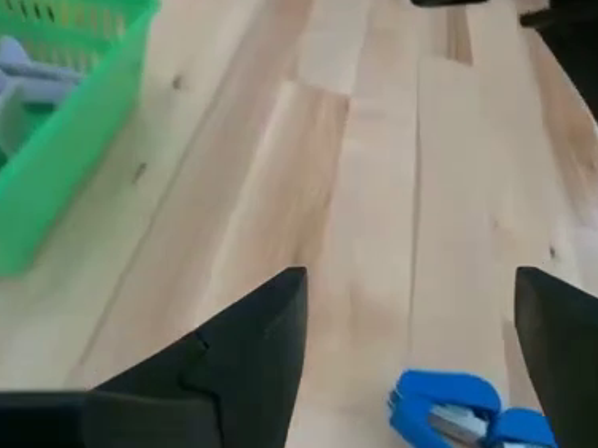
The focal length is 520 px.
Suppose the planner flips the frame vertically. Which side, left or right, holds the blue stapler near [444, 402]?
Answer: right
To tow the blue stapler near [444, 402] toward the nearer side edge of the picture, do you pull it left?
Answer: no
